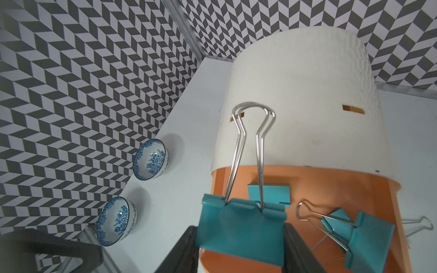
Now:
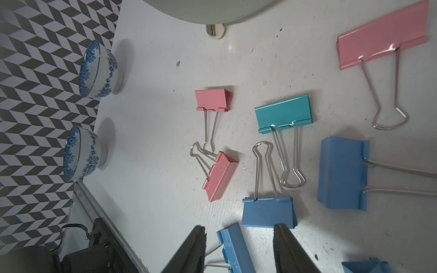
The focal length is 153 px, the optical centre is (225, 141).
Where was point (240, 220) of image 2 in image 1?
out of view
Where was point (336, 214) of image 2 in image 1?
out of view
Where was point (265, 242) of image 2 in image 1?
out of view
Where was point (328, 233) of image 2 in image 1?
out of view
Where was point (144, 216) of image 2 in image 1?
out of view
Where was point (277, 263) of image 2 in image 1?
on the gripper
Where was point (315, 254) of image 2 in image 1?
out of view
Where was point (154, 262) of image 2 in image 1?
out of view
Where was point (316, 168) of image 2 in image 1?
out of view
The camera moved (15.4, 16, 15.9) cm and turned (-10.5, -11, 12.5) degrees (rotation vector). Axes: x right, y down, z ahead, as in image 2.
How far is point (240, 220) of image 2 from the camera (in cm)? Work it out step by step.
Match in image 1: out of view, so can't triangulate
Estimated depth ≈ 16.2 cm
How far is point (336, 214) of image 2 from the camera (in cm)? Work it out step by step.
Match in image 1: out of view, so can't triangulate
Estimated depth ≈ 12.1 cm
